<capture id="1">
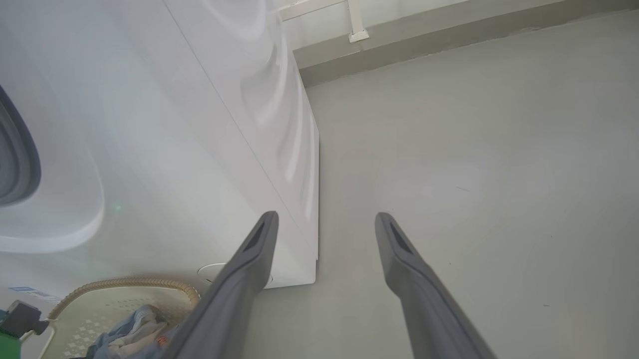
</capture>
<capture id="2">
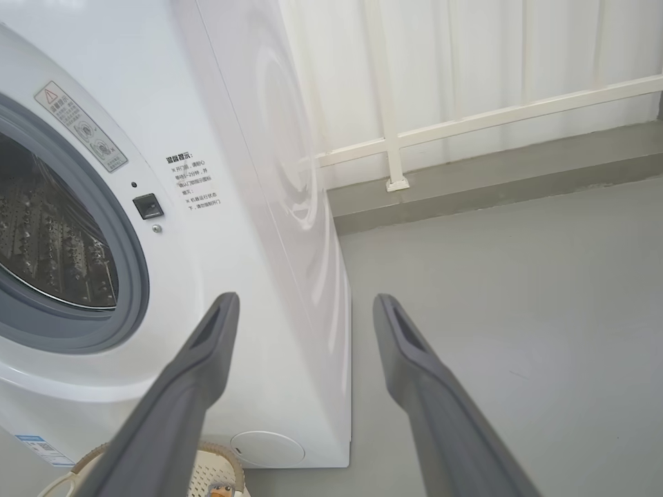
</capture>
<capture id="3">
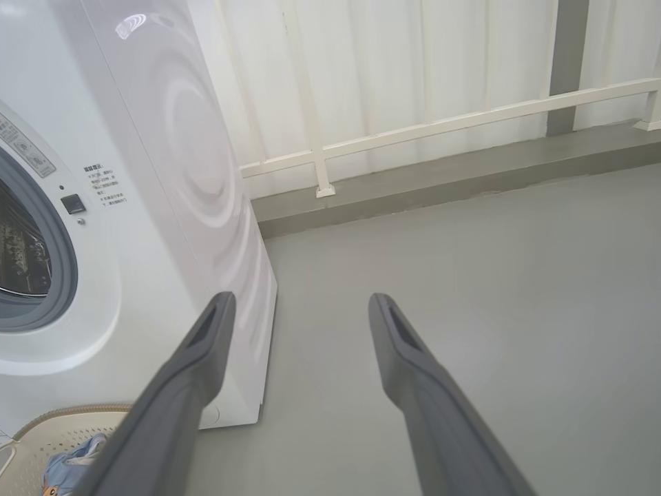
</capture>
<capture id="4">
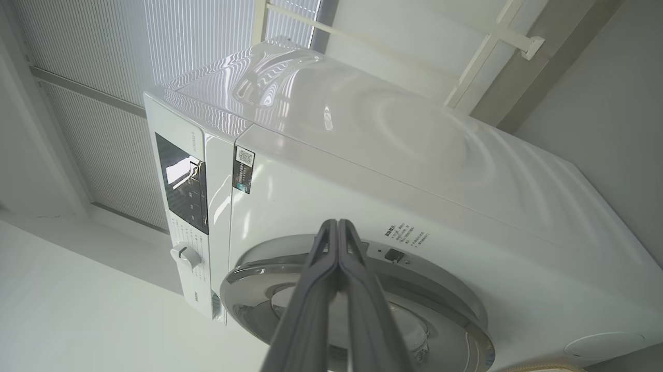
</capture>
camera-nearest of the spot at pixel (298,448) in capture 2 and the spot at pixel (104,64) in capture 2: the spot at pixel (104,64) in capture 2
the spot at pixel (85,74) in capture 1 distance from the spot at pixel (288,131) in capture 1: 0.28 m
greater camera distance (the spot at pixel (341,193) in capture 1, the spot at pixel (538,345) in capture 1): the spot at pixel (341,193) in capture 1
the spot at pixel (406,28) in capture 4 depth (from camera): 0.99 m
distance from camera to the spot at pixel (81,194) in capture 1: 0.26 m
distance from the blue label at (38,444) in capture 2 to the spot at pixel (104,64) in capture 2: 0.68 m
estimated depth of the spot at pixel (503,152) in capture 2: 1.30 m
